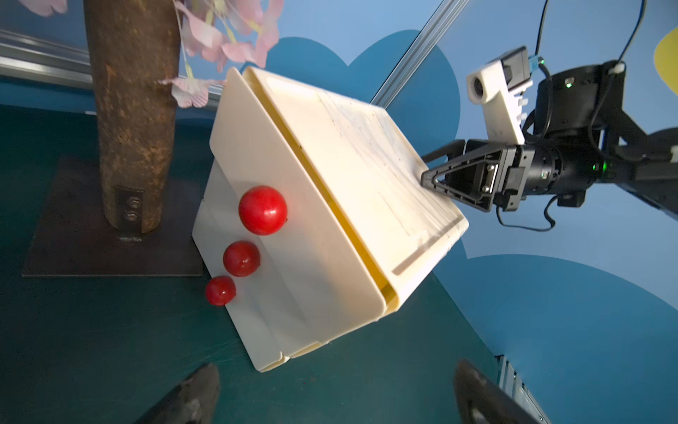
Question: the move, not forward, that aims the claw at the thin yellow strip at pixel 323,190? Give it in inches.
Answer: 0.3 inches left, 1.5 inches up

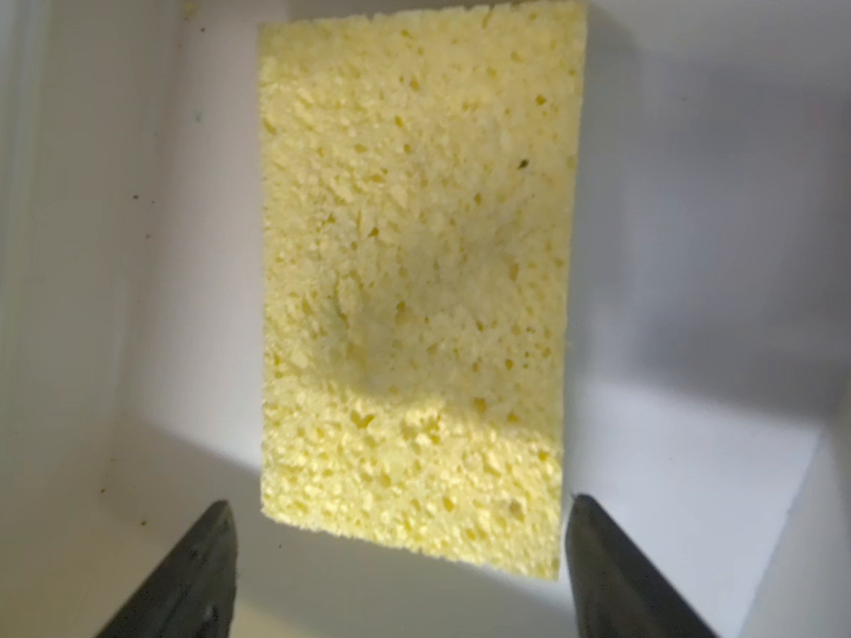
Question: the move, not forward, that aims the claw at the yellow sponge at pixel 416,273? Give it in inches.
Answer: 0.2 inches right, 1.5 inches up

